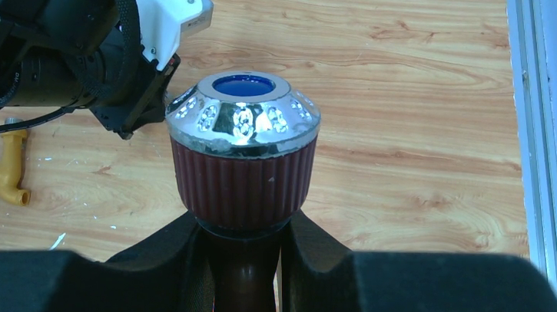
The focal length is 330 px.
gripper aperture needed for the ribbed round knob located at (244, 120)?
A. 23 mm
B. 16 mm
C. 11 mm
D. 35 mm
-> D
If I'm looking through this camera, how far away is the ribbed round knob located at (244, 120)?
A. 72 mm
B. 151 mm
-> A
